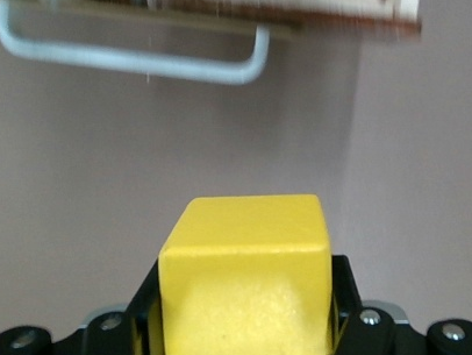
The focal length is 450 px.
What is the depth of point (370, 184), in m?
0.397
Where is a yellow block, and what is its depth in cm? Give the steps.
Position in the image: (244, 263)
Edge pixels: (162, 293), (330, 293)
Size in the image = 330 − 162 = 168 px
Actual size ≈ 4.8 cm
Depth = focal length × actual size / size in the image = 450 × 4.8 / 168 = 12.9 cm
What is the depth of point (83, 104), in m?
0.407
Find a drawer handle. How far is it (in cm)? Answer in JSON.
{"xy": [200, 70], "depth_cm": 27.9}
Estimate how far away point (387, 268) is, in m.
0.397
